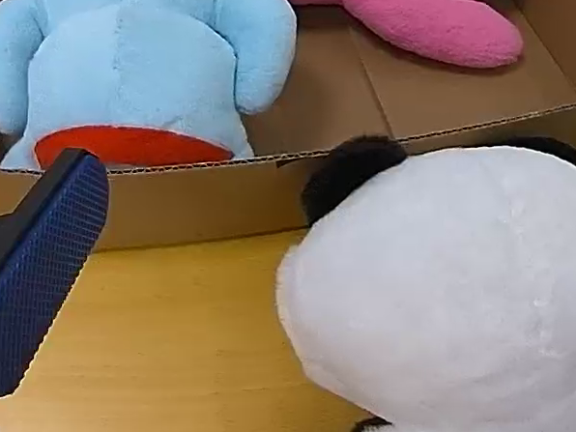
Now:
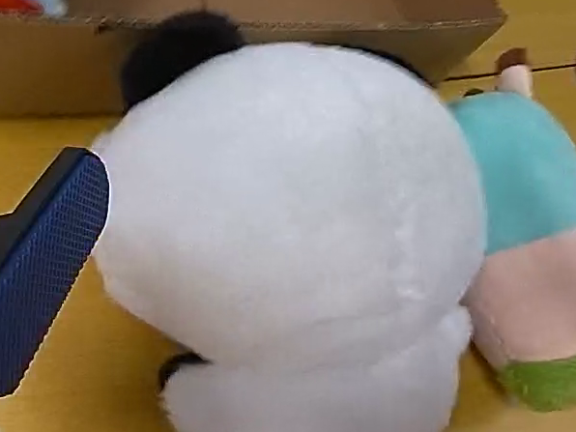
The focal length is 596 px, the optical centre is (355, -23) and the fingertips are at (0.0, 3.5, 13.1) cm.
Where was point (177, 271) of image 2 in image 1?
[353, 350]
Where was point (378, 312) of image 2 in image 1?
[523, 372]
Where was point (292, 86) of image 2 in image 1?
[442, 188]
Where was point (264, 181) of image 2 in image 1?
[419, 270]
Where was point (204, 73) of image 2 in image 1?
[370, 188]
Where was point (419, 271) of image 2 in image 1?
[557, 334]
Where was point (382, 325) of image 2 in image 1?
[528, 383]
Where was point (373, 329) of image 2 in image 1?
[521, 386]
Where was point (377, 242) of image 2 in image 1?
[517, 312]
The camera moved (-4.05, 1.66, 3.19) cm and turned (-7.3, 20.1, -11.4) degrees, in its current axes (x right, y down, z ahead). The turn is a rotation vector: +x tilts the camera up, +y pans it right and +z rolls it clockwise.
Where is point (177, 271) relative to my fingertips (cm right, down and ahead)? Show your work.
Match in image 1: (353, 350)
Lens distortion: too large to triangulate
Depth ~ 16.7 cm
Right of the camera ~ -5.7 cm
Down from the camera ~ 9.3 cm
From the fingertips = (right, down, depth) - fingertips = (-5.7, 9.3, 16.7) - (0.0, 3.5, 13.1) = (-5.7, 5.8, 3.6) cm
Between the fingers? no
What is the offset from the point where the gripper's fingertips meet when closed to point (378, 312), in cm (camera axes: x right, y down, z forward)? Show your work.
Match in image 1: (523, 372)
Lens distortion: too large to triangulate
Depth ~ 17.6 cm
Right of the camera ~ 0.8 cm
Down from the camera ~ 11.1 cm
From the fingertips = (right, down, depth) - fingertips = (0.8, 11.1, 17.6) - (0.0, 3.5, 13.1) = (0.8, 7.6, 4.5) cm
Between the fingers? no
